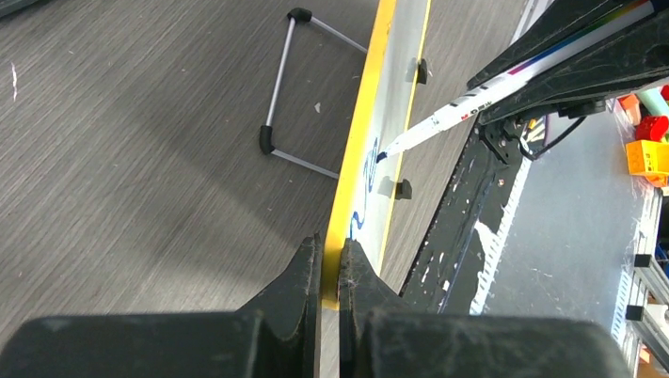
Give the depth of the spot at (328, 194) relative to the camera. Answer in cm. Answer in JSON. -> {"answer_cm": 40.4}
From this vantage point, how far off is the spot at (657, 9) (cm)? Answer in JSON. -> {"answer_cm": 15.6}
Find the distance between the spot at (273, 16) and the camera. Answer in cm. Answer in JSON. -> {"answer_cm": 39.4}
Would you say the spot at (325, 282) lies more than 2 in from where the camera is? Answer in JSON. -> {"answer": true}
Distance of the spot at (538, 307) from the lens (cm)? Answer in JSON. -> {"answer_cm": 58.3}
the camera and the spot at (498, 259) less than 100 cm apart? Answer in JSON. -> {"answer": true}
